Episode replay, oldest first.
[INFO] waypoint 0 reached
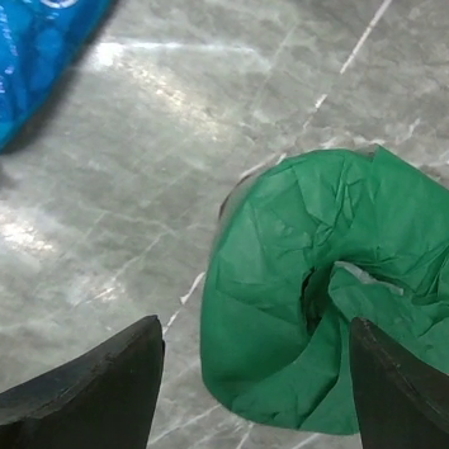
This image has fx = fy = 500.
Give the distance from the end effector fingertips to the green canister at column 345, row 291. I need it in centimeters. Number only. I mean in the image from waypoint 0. 5.2
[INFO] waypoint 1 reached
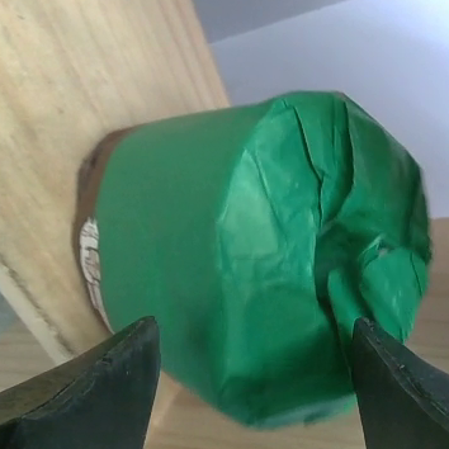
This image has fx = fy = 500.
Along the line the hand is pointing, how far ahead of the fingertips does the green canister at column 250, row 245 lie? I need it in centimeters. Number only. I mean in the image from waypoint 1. 1.4
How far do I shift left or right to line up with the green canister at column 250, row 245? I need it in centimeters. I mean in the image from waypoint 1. left: 0.1
